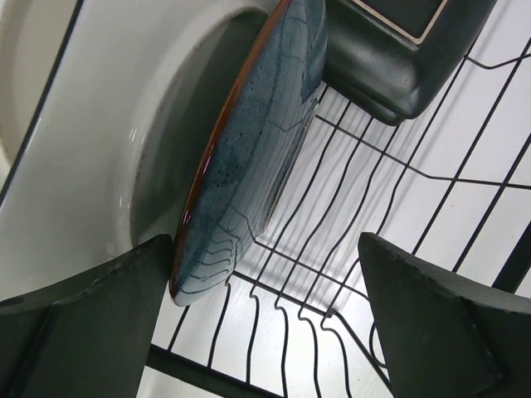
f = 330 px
<question>From the camera, how far is the dark teal plate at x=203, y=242? Report lengths in cm. A rough figure will do.</question>
<answer>13</answer>
<question>Tell me whether the dark teal plate is left or right of the end effector.</question>
<answer>left</answer>
